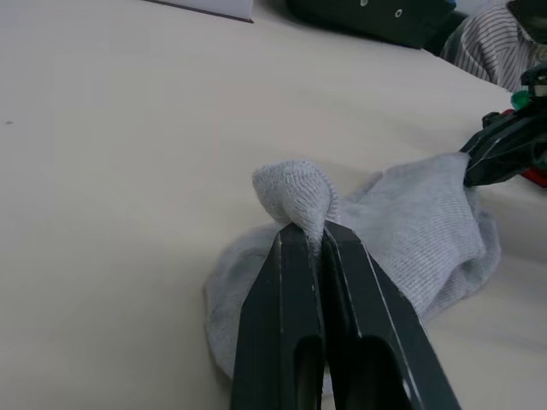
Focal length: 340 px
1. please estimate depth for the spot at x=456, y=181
Estimated at 7.7 in.
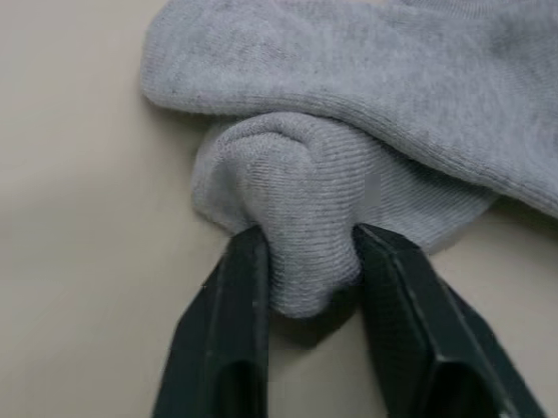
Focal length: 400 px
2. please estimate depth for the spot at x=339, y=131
Estimated at 3.5 in.
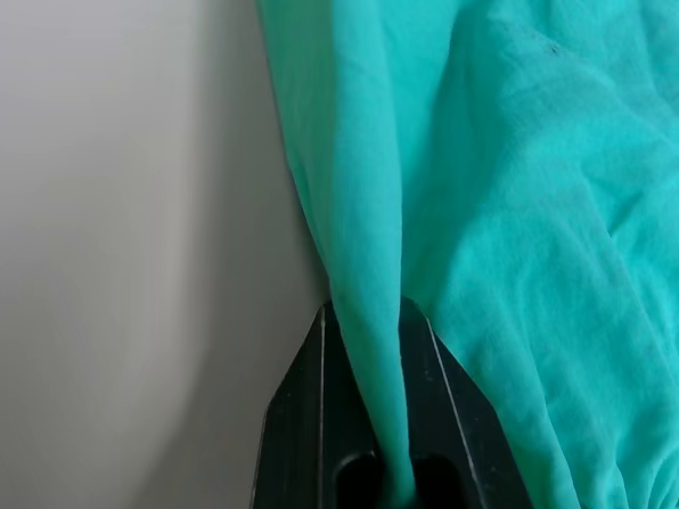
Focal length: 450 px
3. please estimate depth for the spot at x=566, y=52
Estimated at 4.6 in.
